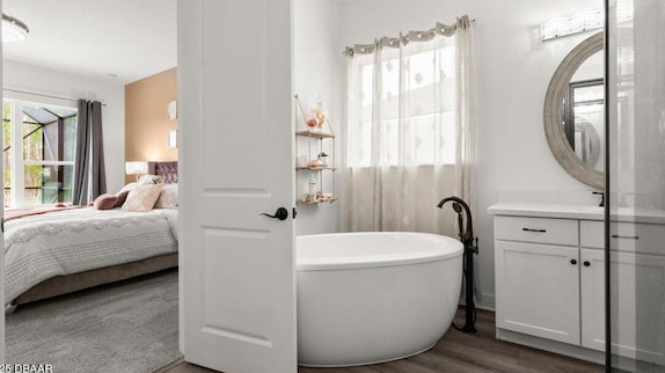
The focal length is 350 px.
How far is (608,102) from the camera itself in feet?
1.86

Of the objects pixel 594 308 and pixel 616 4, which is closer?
pixel 616 4

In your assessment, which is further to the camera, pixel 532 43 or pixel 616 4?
pixel 532 43

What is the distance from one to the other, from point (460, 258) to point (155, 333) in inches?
84.1

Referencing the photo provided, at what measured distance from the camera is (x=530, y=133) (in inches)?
103

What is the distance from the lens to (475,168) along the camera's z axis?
283 cm

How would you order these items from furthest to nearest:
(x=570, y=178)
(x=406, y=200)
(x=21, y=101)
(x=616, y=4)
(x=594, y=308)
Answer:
(x=21, y=101) → (x=406, y=200) → (x=570, y=178) → (x=594, y=308) → (x=616, y=4)

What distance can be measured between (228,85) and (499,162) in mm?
2118

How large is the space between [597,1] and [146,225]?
14.5ft

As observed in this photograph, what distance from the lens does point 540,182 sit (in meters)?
2.56

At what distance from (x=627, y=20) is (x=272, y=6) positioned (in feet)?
5.28

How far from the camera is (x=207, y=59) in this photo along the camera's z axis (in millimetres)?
1979

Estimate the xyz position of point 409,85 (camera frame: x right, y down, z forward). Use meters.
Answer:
(0.71, -0.93, 3.11)

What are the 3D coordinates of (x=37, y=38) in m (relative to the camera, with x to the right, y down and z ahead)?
(-3.68, -1.85, 4.43)

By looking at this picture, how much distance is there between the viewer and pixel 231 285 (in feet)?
6.24

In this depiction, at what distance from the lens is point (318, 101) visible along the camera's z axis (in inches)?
130

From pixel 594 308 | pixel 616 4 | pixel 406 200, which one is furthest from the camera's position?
pixel 406 200

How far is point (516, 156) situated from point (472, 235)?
30.0 inches

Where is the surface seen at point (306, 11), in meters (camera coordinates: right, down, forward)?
(-0.24, -1.62, 3.16)

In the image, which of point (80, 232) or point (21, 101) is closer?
point (80, 232)

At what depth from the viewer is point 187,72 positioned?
6.73ft

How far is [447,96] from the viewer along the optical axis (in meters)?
2.92

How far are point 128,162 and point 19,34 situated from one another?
8.96 feet
